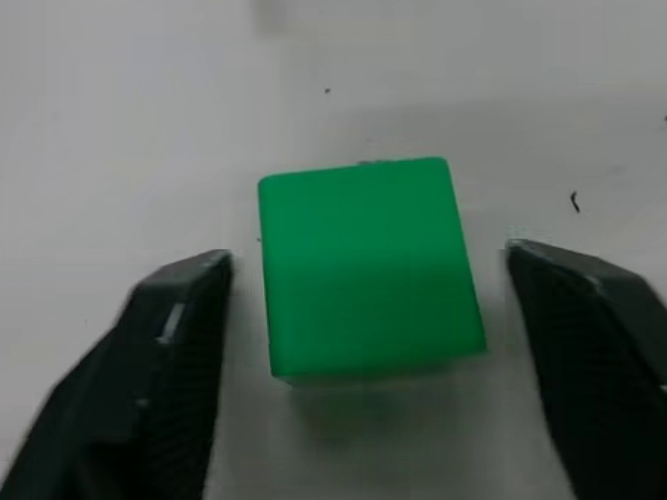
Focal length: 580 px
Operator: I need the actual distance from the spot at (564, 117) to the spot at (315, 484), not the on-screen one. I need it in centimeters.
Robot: Approx. 8.1 cm.
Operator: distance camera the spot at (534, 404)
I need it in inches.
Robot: Approx. 3.7 in.
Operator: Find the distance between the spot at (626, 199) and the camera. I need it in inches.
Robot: Approx. 4.2 in.
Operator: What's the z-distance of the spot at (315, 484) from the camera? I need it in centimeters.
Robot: Approx. 9.2 cm.
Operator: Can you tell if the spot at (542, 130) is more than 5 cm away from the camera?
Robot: Yes.
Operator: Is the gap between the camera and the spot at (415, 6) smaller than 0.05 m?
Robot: No.
